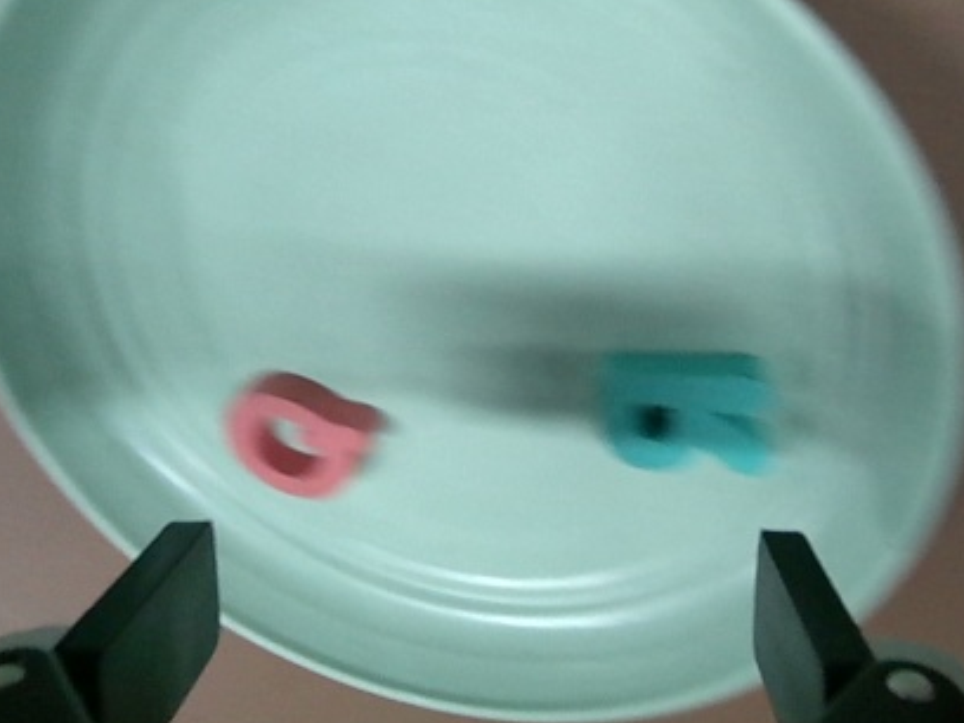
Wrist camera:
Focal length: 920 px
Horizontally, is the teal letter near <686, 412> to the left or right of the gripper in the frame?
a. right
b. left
a

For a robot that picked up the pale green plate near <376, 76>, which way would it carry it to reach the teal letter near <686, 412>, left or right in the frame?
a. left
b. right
b

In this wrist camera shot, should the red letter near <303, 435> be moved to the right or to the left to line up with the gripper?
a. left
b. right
b

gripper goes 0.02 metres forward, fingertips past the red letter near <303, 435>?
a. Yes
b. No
b

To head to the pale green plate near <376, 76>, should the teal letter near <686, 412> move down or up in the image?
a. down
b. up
b

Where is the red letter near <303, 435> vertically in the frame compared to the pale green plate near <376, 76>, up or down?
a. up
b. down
b

